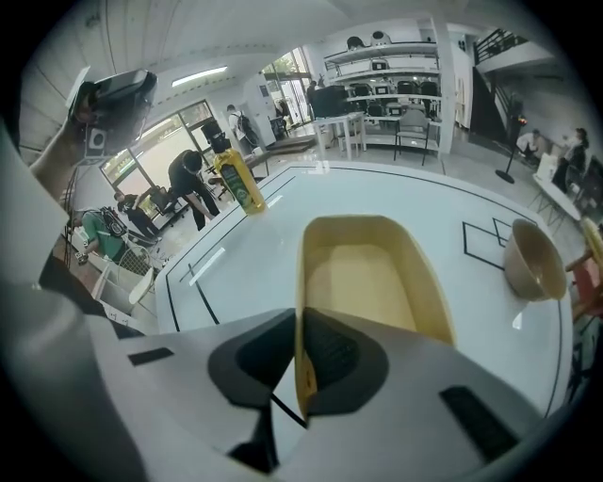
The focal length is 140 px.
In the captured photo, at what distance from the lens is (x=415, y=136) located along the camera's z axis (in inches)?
56.94

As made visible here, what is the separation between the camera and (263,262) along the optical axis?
22.2 cm

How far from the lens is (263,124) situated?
397.6cm

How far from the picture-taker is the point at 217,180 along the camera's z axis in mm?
1509

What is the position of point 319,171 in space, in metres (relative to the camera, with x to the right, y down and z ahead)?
(0.052, -0.186, 0.372)

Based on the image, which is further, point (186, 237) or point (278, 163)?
point (278, 163)

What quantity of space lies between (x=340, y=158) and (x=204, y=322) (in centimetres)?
288.4

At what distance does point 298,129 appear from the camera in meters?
5.239

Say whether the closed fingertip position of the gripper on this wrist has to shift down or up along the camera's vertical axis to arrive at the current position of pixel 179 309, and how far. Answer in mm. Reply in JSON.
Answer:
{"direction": "down", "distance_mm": 80}

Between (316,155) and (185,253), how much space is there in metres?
3.294

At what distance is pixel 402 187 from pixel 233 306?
0.364 metres

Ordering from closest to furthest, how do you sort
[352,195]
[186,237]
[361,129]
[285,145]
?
[352,195] < [361,129] < [186,237] < [285,145]

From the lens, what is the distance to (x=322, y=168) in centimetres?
37.9

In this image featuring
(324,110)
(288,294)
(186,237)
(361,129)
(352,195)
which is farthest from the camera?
(186,237)

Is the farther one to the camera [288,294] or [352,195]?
[352,195]

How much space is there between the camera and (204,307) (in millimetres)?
192

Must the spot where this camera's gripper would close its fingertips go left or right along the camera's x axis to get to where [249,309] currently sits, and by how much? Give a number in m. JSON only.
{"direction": "left", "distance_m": 0.063}

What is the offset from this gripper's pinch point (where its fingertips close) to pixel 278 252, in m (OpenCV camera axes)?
(-0.030, -0.030, 0.119)

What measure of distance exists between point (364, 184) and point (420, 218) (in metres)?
0.139

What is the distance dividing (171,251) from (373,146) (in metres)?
4.635

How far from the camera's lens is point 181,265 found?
28.3 cm

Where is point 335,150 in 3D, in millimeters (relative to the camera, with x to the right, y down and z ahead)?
(760, -1939, 2775)

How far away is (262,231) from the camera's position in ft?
0.901

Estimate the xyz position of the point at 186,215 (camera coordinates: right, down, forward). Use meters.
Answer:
(-3.098, -0.629, 3.184)

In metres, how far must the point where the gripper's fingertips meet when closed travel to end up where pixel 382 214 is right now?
0.200

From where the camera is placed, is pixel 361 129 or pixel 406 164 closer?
pixel 406 164

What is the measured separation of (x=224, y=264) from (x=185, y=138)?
17.140 feet
